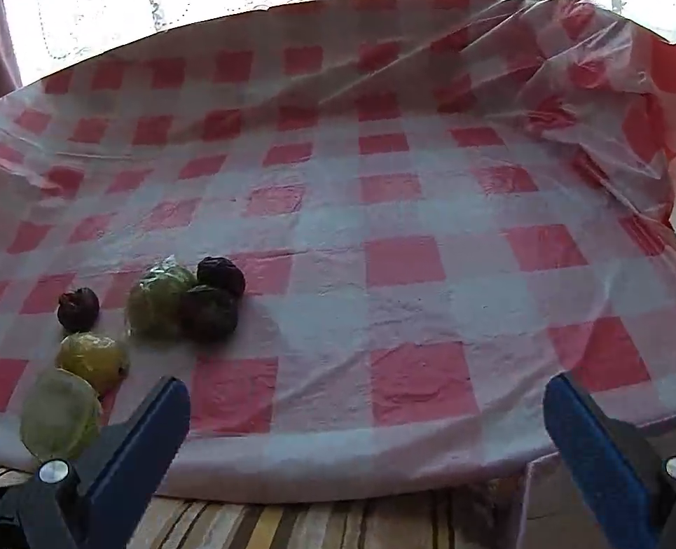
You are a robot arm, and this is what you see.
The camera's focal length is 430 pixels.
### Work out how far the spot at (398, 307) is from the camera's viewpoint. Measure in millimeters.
287 mm.

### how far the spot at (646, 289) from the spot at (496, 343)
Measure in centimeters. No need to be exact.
13 cm.

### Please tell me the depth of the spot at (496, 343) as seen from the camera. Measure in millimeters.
250 mm.

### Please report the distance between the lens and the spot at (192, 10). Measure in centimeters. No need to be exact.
64 cm.

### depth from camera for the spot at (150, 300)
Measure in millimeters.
281 mm.

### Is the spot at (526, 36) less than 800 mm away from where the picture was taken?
Yes.

